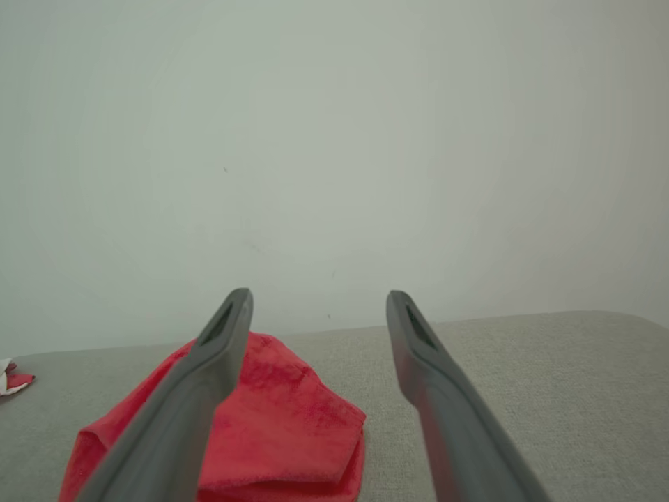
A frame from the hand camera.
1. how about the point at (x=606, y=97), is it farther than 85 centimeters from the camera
No
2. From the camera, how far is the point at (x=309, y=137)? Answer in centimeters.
64.6 centimeters
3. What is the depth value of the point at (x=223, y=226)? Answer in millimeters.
707 millimeters
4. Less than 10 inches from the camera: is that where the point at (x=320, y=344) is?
No
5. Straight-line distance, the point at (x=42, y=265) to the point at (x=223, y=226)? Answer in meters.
0.479 meters
